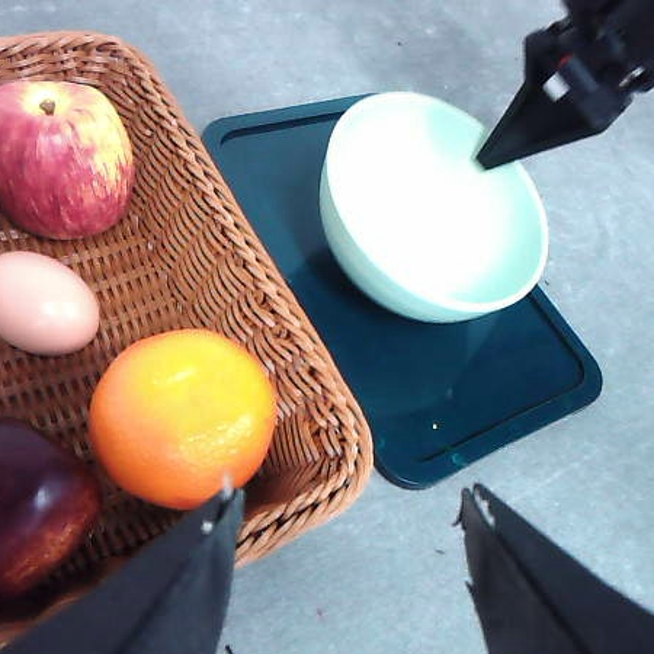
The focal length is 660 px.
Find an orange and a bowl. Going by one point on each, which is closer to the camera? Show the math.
Orange: pixel (183, 406), depth ≈ 26.3 cm
Bowl: pixel (438, 236), depth ≈ 42.4 cm
Comparison: 26.3 < 42.4
Answer: orange
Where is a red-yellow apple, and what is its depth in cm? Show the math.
Position in the image: (54, 153)
Opposite edges: (54, 82), (54, 237)
Size in pixels = 237 - 82 = 155 px
Physical size ≈ 7.5 cm
Distance = focal length * physical size / size in pixels = 660 * 7.5 / 155 = 31.9 cm
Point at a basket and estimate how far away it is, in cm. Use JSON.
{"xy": [183, 262], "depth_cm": 34.9}
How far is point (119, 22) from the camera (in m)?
0.466
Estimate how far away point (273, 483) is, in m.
0.306
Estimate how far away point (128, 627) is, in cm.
8.0
